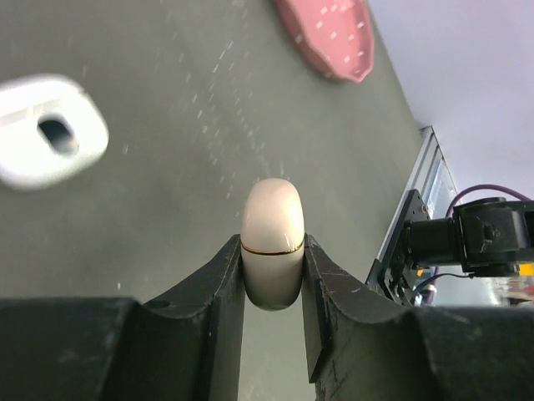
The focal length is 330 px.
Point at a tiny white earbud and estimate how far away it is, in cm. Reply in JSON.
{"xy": [273, 219], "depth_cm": 11.0}
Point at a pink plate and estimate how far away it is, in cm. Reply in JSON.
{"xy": [330, 31], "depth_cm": 39.4}
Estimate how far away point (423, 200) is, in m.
0.541
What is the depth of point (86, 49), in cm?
18.7
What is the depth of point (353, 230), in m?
0.370
